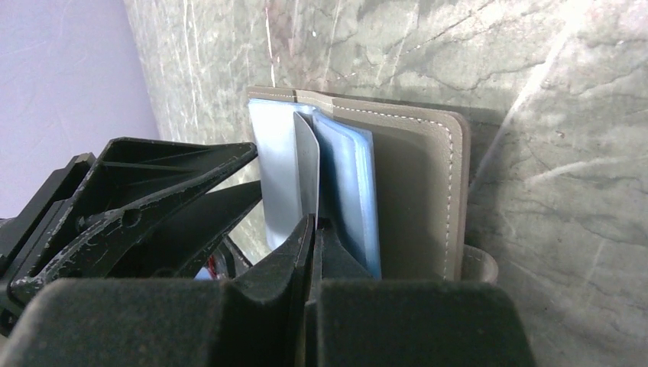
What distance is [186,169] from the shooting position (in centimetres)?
18.4

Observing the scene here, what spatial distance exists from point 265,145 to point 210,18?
11.4 cm

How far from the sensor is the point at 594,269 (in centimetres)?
7.7

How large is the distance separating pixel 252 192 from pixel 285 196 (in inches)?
1.39

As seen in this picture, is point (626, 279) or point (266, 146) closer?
point (626, 279)

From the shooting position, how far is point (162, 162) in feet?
0.638

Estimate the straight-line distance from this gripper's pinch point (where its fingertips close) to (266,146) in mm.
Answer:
67

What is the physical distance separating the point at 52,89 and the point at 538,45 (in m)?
0.692

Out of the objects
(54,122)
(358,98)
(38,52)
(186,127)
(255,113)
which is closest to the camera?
(358,98)

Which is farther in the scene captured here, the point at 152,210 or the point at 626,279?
the point at 152,210

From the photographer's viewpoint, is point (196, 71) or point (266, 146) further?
point (196, 71)

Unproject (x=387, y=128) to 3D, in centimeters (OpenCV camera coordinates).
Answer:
(1.9, -1.8, 11.2)

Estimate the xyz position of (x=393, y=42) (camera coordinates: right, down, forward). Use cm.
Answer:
(2.0, -4.5, 10.7)

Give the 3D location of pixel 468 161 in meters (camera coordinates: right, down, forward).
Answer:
(0.038, -0.005, 0.089)

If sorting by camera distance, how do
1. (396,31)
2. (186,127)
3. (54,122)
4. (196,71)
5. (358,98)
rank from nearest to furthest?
1. (396,31)
2. (358,98)
3. (196,71)
4. (186,127)
5. (54,122)

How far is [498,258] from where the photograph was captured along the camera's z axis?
9.7 cm

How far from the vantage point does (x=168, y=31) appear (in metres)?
0.342

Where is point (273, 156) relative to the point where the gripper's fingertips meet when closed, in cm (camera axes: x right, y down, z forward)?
(-2.7, -3.3, 4.1)

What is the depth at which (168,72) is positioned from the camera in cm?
39.8

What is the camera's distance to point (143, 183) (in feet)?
0.589

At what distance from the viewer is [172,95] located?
421mm

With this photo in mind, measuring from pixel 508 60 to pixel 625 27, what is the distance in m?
0.022

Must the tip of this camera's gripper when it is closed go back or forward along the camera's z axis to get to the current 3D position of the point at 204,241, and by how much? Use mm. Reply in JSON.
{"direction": "forward", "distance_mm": 43}

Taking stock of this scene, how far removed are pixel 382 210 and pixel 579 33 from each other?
3.11 inches

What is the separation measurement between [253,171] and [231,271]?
0.180 m

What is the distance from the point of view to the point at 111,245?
142 millimetres

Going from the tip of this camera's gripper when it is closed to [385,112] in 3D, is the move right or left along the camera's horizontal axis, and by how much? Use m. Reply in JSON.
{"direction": "right", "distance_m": 0.024}
